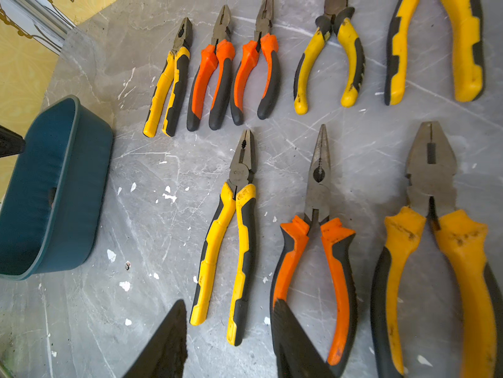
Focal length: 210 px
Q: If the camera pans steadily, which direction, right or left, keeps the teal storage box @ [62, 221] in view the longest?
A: left
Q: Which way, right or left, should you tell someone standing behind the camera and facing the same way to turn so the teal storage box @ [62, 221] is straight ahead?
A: left
